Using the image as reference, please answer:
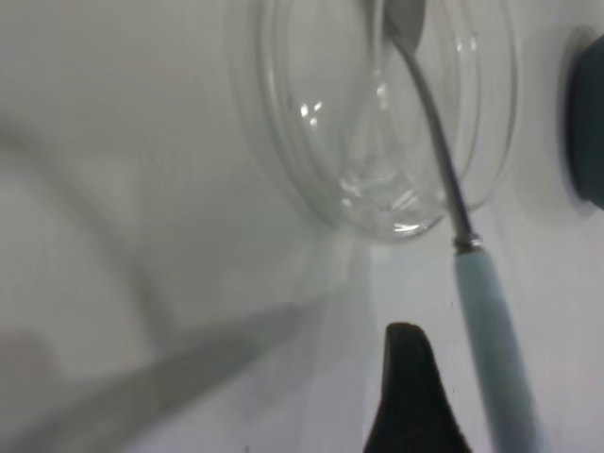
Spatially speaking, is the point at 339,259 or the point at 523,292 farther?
the point at 523,292

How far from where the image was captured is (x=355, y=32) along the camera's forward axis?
0.526 ft

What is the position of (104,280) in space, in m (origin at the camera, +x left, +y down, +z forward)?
(0.038, 0.009, 0.109)

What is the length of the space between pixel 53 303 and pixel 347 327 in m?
0.083

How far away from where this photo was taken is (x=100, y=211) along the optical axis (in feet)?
0.355

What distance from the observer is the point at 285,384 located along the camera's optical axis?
0.474ft

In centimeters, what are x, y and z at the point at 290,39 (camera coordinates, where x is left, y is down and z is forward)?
(0.4, -4.8, 14.3)

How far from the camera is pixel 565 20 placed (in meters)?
0.269

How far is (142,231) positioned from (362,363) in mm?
81

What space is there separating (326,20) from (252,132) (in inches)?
1.60

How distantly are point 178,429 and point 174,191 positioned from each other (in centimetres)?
5.0

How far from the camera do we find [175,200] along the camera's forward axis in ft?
0.393

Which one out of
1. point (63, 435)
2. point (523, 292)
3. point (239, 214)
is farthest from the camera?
point (523, 292)

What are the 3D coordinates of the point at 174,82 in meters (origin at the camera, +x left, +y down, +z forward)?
(0.028, -0.031, 0.119)

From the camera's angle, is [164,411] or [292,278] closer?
[164,411]

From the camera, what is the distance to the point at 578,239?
29.1 cm

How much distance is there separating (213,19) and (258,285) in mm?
60

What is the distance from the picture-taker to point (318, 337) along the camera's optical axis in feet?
0.503

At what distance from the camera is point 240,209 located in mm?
132

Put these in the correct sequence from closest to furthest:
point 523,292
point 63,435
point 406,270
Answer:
point 63,435, point 406,270, point 523,292

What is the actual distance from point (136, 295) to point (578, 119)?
0.232m

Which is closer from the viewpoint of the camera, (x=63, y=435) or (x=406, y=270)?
(x=63, y=435)

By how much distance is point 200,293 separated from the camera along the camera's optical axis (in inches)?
4.92
